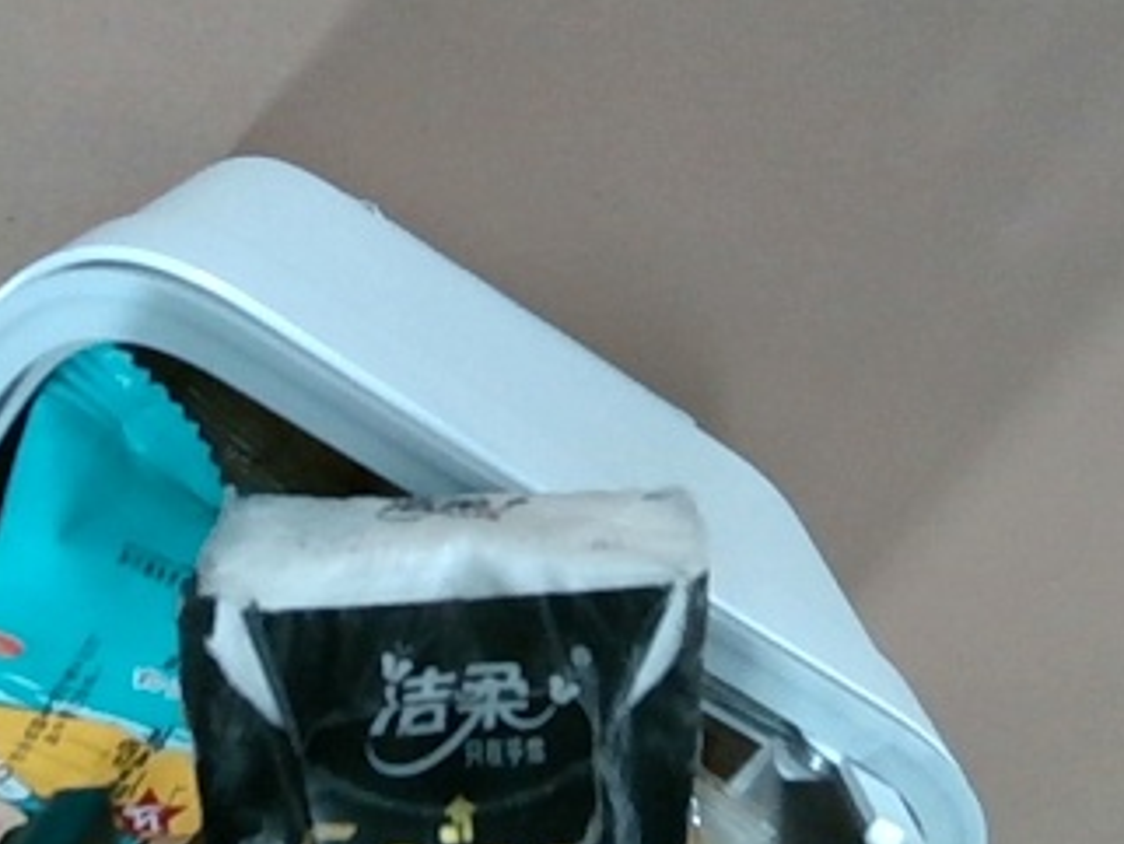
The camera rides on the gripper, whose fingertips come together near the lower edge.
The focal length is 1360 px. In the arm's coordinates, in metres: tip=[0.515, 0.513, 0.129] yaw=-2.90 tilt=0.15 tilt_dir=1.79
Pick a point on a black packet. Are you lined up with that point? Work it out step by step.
Black packet: at (449, 817)
Going straight down, the gripper lands at: (448, 824)
Gap right in the picture ~ 0.002 m
Gap up in the picture ~ 0.017 m
Picture right, in the arm's axes = (cos(yaw), sin(yaw)) = (cos(-2.90), sin(-2.90)) = (-0.971, -0.239)
Picture up, in the arm's axes = (-sin(yaw), cos(yaw)) = (0.239, -0.971)
Move = gap right * picture right + gap up * picture up = 0.002 * (-0.971, -0.239) + 0.017 * (0.239, -0.971) = (0.002, -0.017) m
New position = tip + move = (0.515, 0.513) + (0.002, -0.017) = (0.517, 0.496) m
Distance to move = sqrt(0.002**2 + (-0.017)**2) = 0.017 m
Lined up (within 0.02 m)? 0.017 < 0.02, so yes
